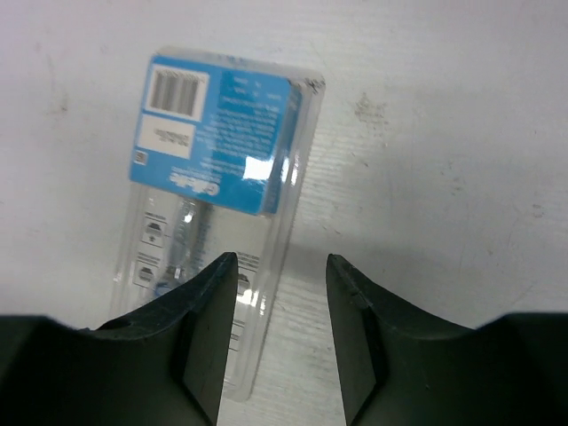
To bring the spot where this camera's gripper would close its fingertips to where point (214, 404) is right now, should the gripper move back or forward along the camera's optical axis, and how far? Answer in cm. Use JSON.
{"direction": "back", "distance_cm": 4.3}

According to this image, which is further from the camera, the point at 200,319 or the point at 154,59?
the point at 154,59

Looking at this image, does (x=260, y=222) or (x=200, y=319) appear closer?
(x=200, y=319)

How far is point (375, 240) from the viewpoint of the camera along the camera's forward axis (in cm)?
18.6

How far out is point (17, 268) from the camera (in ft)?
0.80

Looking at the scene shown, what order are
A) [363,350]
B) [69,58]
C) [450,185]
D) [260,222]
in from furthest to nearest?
1. [69,58]
2. [260,222]
3. [450,185]
4. [363,350]

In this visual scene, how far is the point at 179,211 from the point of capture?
0.694 feet

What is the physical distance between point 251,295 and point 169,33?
16.2cm

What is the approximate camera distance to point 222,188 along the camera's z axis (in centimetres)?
18.1

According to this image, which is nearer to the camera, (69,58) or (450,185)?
(450,185)

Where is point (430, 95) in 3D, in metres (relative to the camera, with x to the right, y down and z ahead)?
(0.074, -0.058, 0.174)

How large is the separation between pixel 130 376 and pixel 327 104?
0.538ft

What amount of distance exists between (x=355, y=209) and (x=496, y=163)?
0.07 metres

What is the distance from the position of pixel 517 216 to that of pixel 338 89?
0.359 ft

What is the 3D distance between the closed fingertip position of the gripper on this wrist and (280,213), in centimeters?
5.1

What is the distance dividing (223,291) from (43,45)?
0.22 metres

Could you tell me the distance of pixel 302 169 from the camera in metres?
0.19

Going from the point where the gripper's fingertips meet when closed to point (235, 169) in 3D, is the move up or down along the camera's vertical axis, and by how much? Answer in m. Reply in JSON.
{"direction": "up", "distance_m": 0.040}

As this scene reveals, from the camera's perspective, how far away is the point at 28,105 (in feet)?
0.76

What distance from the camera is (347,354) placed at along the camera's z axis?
3.85 inches

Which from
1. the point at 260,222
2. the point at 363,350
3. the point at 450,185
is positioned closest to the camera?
the point at 363,350

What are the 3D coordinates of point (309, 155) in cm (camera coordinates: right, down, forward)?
(1.5, -3.0, 19.0)

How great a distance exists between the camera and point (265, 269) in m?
0.20

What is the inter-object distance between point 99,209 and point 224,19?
0.14 m

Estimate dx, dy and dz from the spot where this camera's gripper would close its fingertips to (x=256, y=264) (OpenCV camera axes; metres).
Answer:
(-0.012, 0.012, 0.053)

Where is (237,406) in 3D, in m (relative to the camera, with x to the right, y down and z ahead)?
(-0.027, 0.119, 0.212)

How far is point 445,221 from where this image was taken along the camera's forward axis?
17.7 centimetres
